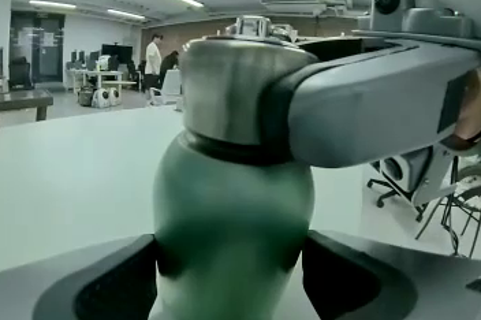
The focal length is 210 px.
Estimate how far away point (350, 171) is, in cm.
32.0
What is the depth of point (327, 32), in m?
3.87
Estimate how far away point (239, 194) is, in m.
0.07
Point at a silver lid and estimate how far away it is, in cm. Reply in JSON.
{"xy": [227, 71], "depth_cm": 6.6}
